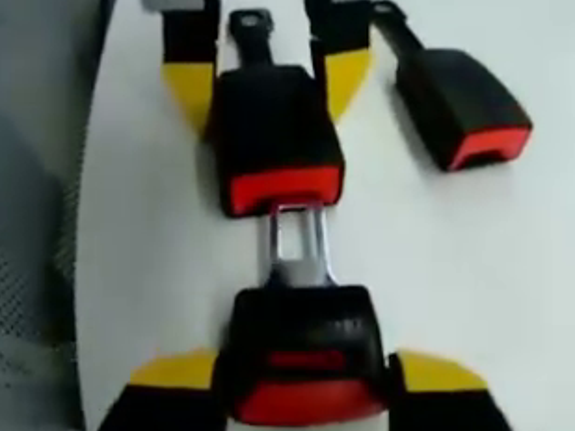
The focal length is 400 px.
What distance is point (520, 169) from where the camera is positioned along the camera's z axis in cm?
19.0

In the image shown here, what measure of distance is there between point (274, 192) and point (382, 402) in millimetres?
90

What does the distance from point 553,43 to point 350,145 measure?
0.791 ft

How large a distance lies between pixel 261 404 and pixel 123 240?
0.093 m

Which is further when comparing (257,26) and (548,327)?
(257,26)

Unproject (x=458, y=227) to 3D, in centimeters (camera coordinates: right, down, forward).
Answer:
(8.0, 0.7, 17.2)

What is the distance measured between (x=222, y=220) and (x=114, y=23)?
187 millimetres

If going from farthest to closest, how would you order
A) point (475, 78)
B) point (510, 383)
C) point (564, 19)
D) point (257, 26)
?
1. point (564, 19)
2. point (257, 26)
3. point (475, 78)
4. point (510, 383)

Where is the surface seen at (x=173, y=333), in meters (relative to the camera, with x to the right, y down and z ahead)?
(-0.044, 0.046, 0.144)

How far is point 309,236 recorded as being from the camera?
166 mm

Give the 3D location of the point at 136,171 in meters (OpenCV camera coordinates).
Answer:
(-0.073, -0.020, 0.180)

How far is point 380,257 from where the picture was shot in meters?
0.163

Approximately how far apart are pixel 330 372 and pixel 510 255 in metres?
0.109

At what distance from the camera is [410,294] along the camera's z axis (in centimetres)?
15.5

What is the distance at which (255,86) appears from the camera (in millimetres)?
174

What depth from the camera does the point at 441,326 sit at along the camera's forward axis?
5.85 inches

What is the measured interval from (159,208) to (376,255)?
98 mm

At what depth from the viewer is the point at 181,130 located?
7.60 inches

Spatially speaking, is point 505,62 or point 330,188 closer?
point 330,188

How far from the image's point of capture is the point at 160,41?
231 mm

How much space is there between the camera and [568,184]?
0.187 metres

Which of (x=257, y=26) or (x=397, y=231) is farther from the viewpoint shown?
(x=257, y=26)

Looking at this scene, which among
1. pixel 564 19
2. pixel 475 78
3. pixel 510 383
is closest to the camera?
pixel 510 383
